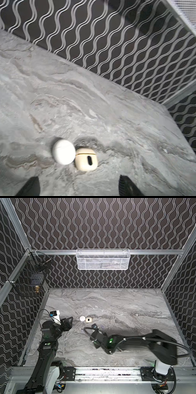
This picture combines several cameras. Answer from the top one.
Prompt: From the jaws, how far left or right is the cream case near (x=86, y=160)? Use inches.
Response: 0.6 right

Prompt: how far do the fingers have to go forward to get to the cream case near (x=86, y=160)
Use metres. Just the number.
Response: 0.143

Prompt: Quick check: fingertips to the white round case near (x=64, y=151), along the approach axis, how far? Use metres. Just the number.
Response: 0.142

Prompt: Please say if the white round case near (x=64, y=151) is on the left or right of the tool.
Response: left

